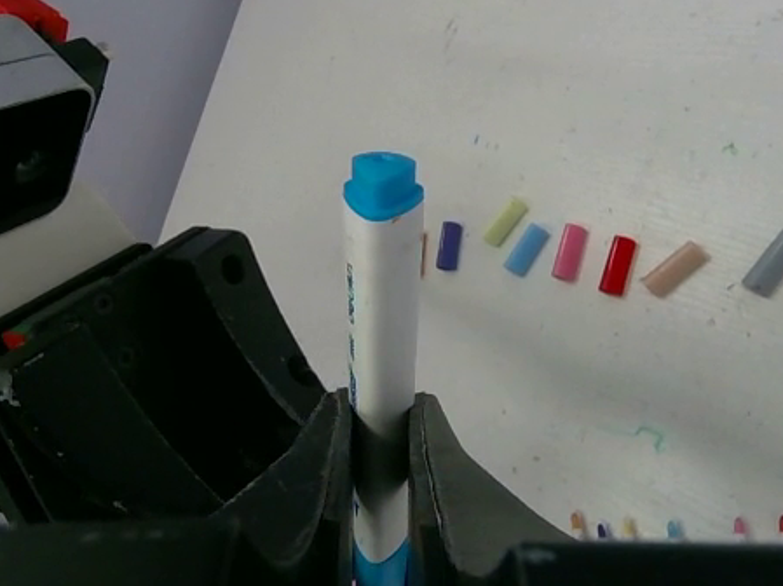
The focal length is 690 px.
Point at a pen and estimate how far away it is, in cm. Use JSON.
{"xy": [382, 217], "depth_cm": 9.9}
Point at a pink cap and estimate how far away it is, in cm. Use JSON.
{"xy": [569, 260], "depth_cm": 38.0}
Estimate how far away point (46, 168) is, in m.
0.153
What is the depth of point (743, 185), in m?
0.329
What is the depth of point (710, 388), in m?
0.322
